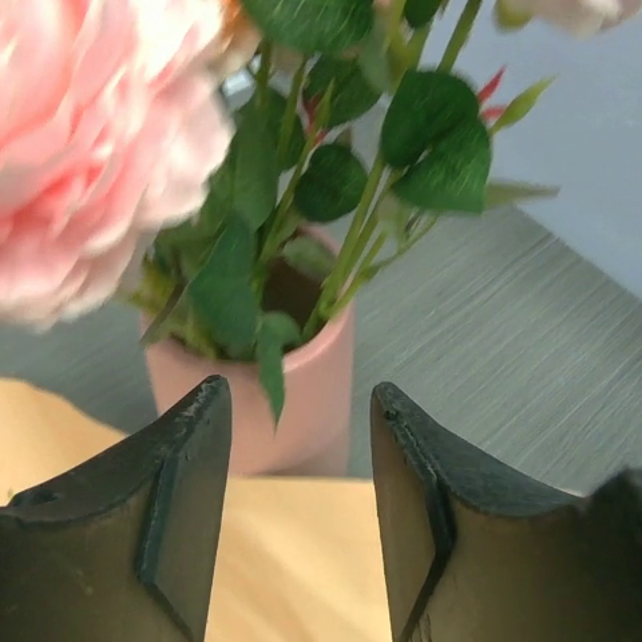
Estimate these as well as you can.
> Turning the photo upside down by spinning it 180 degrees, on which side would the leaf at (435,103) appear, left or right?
left
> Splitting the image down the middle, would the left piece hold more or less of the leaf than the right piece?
less
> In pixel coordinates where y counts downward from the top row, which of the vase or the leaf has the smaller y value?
the leaf
